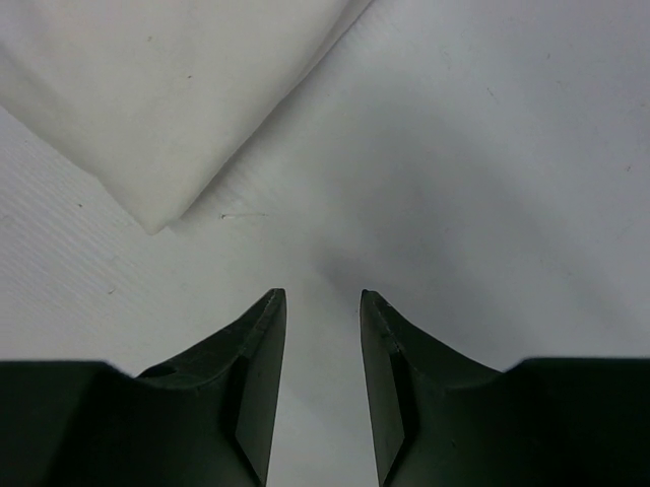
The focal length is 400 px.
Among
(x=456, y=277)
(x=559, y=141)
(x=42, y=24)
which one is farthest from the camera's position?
(x=456, y=277)

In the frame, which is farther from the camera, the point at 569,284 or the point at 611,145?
the point at 569,284

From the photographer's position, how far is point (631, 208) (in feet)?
0.558

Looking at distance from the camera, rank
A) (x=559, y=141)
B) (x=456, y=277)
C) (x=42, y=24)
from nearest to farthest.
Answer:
(x=42, y=24), (x=559, y=141), (x=456, y=277)

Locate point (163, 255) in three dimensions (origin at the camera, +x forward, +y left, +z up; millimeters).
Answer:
(181, 72, -6)

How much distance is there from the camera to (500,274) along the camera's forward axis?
0.598 feet

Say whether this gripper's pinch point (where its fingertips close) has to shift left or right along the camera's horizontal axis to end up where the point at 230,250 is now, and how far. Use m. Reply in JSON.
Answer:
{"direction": "left", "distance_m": 0.041}

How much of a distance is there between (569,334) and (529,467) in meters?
0.191

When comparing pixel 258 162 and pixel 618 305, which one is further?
pixel 618 305

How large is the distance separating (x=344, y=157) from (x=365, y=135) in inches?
0.47

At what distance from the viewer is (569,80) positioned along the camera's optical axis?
152mm

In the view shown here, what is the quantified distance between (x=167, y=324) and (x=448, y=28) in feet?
0.580

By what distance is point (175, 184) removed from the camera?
15.5cm

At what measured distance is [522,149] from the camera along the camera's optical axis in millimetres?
162

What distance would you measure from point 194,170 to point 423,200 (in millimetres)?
94

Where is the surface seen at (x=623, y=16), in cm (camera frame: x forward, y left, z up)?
(14.4, -11.0, 8.2)

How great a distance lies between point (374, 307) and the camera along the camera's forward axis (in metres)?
0.119

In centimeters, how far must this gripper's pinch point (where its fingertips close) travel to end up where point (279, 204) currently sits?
4.7

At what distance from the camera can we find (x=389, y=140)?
16.1 centimetres

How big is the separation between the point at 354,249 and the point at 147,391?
0.141 metres

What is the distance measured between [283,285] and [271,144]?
0.064 m

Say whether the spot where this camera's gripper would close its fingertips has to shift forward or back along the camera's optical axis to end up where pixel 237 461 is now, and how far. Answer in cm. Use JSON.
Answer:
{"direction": "back", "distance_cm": 7.4}

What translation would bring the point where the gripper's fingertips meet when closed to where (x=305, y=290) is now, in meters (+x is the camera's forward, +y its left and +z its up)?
(0.038, 0.008, -0.002)

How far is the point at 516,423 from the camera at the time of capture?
0.118ft

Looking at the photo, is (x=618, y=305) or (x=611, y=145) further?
(x=618, y=305)

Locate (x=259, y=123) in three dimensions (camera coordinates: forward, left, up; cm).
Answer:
(15.2, 2.3, 4.5)

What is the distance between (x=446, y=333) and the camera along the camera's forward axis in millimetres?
194
